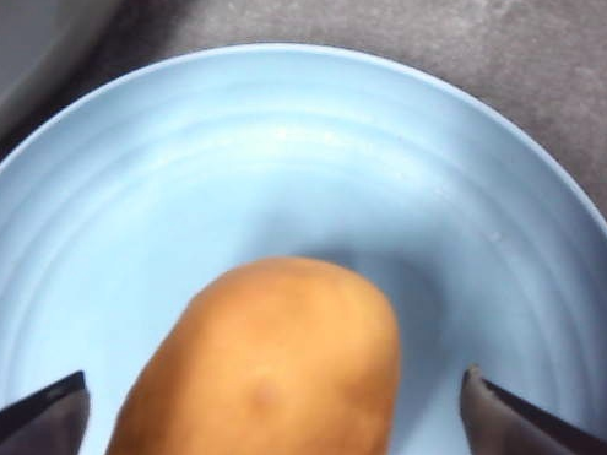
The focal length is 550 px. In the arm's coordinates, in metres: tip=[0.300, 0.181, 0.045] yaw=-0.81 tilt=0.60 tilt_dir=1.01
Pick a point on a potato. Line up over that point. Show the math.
Potato: pixel (254, 424)
Where the gripper would land: (275, 385)
Offset right in the picture ~ 0.000 m
Offset up in the picture ~ -0.007 m
Picture right, in the arm's axes = (cos(yaw), sin(yaw)) = (cos(-0.81), sin(-0.81)) = (0.689, -0.724)
Picture up, in the arm's axes = (-sin(yaw), cos(yaw)) = (0.724, 0.689)
Move = offset right * picture right + offset up * picture up = 0.000 * (0.689, -0.724) + (-0.007) * (0.724, 0.689) = (-0.005, -0.005) m
Target = tip + move = (0.300, 0.181) + (-0.005, -0.005) = (0.295, 0.176) m
Distance to move = sqrt((-0.005)**2 + (-0.005)**2) = 0.007 m
Lined up to begin with (within 0.02 m)? 0.007 < 0.02, so yes
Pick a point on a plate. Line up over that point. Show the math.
Plate: pixel (212, 161)
Where the gripper would land: (275, 385)
Offset right in the picture ~ -0.024 m
Offset up in the picture ~ 0.069 m
Picture right, in the arm's axes = (cos(yaw), sin(yaw)) = (cos(-0.81), sin(-0.81)) = (0.689, -0.724)
Picture up, in the arm's axes = (-sin(yaw), cos(yaw)) = (0.724, 0.689)
Move = offset right * picture right + offset up * picture up = -0.024 * (0.689, -0.724) + 0.069 * (0.724, 0.689) = (0.033, 0.065) m
Target = tip + move = (0.300, 0.181) + (0.033, 0.065) = (0.333, 0.246) m
Distance to move = sqrt(0.033**2 + 0.065**2) = 0.073 m
Lined up to begin with (within 0.02 m)? 0.073 >= 0.02, so no
